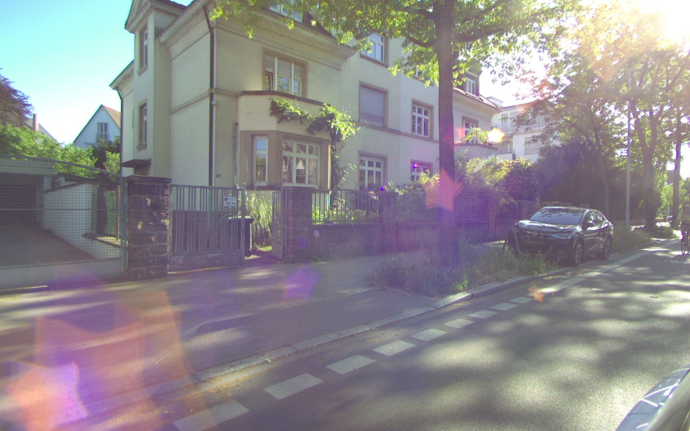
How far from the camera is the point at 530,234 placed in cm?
945

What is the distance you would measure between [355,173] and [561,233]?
9237 millimetres

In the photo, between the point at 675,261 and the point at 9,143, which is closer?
the point at 675,261

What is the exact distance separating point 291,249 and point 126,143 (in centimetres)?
1667

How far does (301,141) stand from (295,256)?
20.0ft

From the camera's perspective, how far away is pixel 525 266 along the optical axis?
913 cm

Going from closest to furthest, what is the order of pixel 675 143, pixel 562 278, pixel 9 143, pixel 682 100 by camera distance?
pixel 562 278 < pixel 9 143 < pixel 682 100 < pixel 675 143

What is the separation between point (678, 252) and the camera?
13.8m

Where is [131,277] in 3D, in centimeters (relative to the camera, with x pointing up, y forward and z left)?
(-107, 694, 385)

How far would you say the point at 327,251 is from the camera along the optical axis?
999 cm

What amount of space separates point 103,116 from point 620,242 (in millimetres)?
59708

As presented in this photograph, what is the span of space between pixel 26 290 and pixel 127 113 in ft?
59.3

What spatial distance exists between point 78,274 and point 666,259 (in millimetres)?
15510

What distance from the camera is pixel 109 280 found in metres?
6.70

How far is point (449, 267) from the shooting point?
306 inches

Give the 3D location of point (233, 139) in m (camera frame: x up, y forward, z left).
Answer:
(2.57, 13.43, 3.89)

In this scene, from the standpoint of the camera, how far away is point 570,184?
86.0ft

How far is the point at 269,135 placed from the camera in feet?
43.5

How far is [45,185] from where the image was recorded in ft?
58.4

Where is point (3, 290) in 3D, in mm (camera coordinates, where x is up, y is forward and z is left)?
(-1097, 5888, 5216)

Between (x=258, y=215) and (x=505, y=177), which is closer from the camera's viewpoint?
(x=258, y=215)

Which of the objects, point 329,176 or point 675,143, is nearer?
point 329,176

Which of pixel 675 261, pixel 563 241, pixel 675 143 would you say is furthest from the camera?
pixel 675 143
